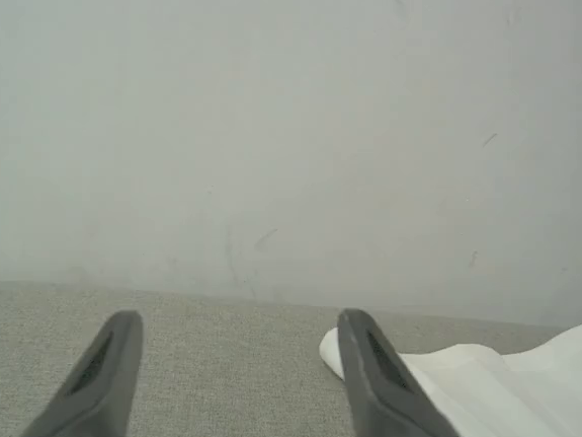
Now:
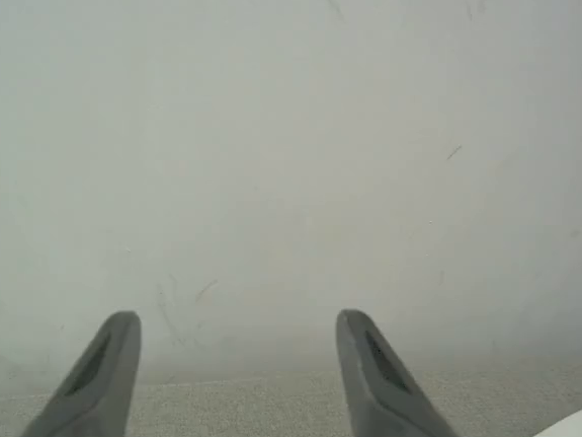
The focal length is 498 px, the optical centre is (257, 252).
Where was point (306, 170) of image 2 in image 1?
[363, 138]
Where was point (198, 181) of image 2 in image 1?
[274, 138]
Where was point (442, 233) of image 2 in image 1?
[477, 212]
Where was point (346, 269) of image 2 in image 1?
[389, 235]
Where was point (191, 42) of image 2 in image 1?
[285, 21]
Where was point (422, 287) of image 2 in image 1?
[456, 263]
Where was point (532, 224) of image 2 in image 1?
[559, 215]
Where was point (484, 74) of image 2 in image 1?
[520, 71]
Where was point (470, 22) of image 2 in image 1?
[509, 27]
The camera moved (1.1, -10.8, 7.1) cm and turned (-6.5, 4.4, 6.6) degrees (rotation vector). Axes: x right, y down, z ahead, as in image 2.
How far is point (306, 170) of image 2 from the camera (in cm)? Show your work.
In image 1: (363, 138)
Lens distortion: small
Without the rotation = (363, 138) rotated by (6.5, -4.4, -6.6) degrees = (309, 69)
Disparity in y = 69 − 170 = -101 px
Pixels from centre = 69 − 252 = -183 px
Depth = (focal length × move down − pixels from centre × move ahead) / disparity = (498 × (-10.8) − (-183) × 7.1) / (-101) = (-5378.4 − (-1299.3)) / (-101) = -4079.1 / (-101) = 40.4 cm
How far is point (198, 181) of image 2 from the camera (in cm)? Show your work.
In image 1: (274, 138)
Lens distortion: small
Without the rotation = (274, 138) rotated by (6.5, -4.4, -6.6) degrees = (219, 78)
Disparity in y = 78 − 181 = -103 px
Pixels from centre = 78 − 252 = -174 px
Depth = (focal length × move down − pixels from centre × move ahead) / disparity = (498 × (-10.8) − (-174) × 7.1) / (-103) = (-5378.4 − (-1235.4)) / (-103) = -4143 / (-103) = 40.2 cm
